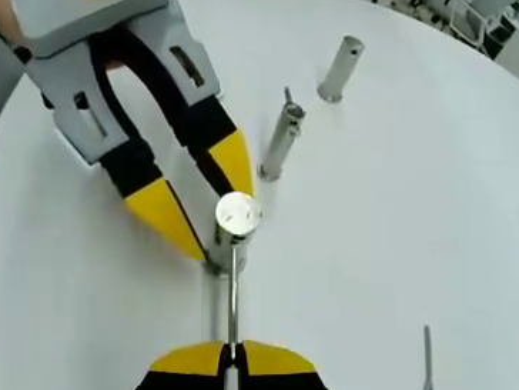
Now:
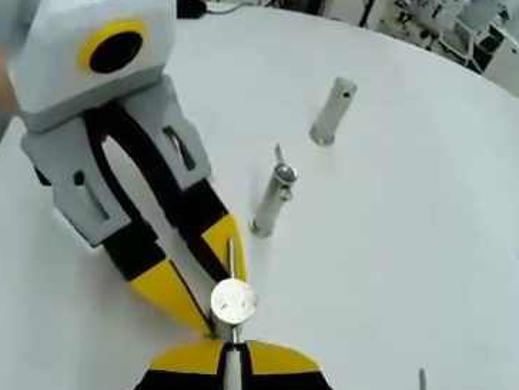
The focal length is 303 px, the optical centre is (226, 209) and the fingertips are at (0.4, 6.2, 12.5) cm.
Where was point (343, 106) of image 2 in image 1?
[351, 63]
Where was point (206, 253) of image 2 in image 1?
[211, 167]
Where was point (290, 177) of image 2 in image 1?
[298, 114]
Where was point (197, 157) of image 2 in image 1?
[206, 75]
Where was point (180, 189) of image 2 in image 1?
[187, 104]
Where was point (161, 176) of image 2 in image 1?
[169, 94]
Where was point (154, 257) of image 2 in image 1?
[152, 175]
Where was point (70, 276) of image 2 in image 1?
[73, 215]
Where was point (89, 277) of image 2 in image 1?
[91, 216]
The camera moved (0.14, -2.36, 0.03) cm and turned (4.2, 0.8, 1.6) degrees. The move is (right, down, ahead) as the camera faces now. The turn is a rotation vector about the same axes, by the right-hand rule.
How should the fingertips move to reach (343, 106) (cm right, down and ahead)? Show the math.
Match in image 1: (351, 63)
Lens distortion: too large to triangulate
Depth ~ 22.7 cm
Right of the camera ~ 9.7 cm
Down from the camera ~ -8.5 cm
Offset = (right, down, depth) - fingertips = (9.7, -8.5, 22.7) - (0.4, 6.2, 12.5) = (9.3, -14.7, 10.2) cm
If I closed now, would that point be between the fingertips? no
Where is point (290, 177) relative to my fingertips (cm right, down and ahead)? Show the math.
Match in image 1: (298, 114)
Lens distortion: too large to triangulate
Depth ~ 15.8 cm
Right of the camera = (x - centre x) * depth / focal length = (290 - 226) * 15.8 / 303 = 3.3 cm
Down from the camera = (y - centre y) * depth / focal length = (177 - 209) * 15.8 / 303 = -1.7 cm
Offset = (right, down, depth) - fingertips = (3.3, -1.7, 15.8) - (0.4, 6.2, 12.5) = (2.9, -7.9, 3.3) cm
If I closed now, would that point be between the fingertips? no
